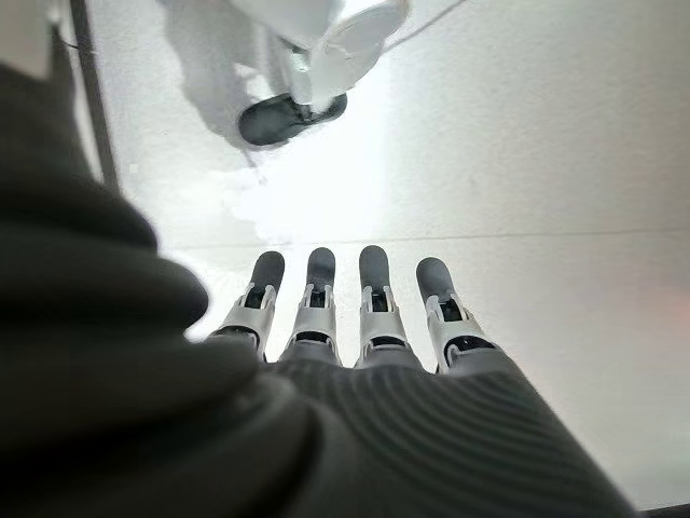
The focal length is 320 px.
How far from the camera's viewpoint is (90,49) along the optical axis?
45.5cm

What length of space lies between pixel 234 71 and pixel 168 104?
11.3cm

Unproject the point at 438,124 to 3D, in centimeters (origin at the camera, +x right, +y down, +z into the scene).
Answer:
(19.4, -22.3, 51.8)

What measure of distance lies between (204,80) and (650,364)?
103.7cm

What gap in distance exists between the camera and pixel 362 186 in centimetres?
54.9

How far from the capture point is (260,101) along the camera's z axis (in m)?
0.488

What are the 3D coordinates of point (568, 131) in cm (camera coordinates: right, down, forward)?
(41.0, -21.5, 52.1)

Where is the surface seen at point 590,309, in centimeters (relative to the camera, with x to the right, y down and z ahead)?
(53.6, 9.2, 62.8)

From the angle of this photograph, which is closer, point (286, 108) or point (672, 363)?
point (286, 108)

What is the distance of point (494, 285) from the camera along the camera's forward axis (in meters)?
0.610

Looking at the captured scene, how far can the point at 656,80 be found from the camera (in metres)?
0.493

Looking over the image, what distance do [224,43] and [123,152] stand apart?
0.231 meters

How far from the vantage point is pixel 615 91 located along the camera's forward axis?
0.500 meters

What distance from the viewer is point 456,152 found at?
532 millimetres

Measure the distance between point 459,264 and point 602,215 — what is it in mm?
259

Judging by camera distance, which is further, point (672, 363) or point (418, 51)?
point (672, 363)

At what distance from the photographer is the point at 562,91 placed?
1.646 feet

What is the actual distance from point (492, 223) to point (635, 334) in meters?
0.413

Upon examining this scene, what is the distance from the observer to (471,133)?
1.715ft

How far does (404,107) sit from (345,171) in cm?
13.3
